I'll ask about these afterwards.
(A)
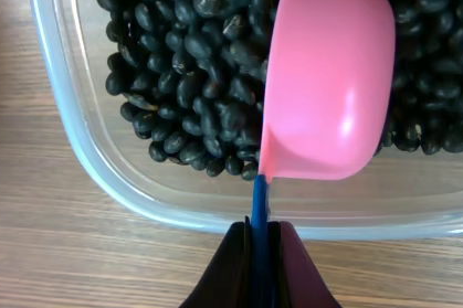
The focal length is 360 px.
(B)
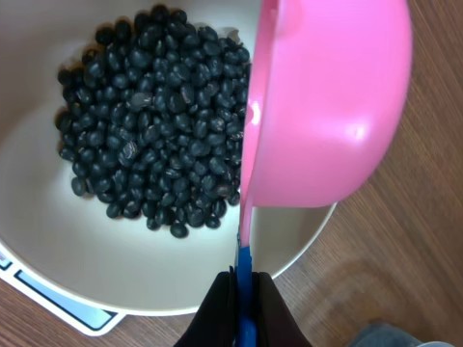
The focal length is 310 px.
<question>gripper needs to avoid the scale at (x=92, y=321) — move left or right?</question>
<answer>Right</answer>
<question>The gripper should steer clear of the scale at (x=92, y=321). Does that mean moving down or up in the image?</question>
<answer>Up</answer>
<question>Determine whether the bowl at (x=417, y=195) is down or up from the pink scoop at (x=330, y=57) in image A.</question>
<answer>Down</answer>
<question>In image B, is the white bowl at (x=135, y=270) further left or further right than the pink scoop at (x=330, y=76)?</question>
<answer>Left</answer>
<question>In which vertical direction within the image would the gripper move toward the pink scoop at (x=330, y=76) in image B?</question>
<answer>Up</answer>
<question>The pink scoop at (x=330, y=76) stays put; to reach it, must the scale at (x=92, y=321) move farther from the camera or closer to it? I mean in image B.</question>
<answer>Closer</answer>
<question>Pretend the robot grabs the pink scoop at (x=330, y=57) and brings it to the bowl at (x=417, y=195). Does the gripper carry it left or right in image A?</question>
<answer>Right</answer>
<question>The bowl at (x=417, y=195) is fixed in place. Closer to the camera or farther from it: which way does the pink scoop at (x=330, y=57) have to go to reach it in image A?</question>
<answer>Farther</answer>
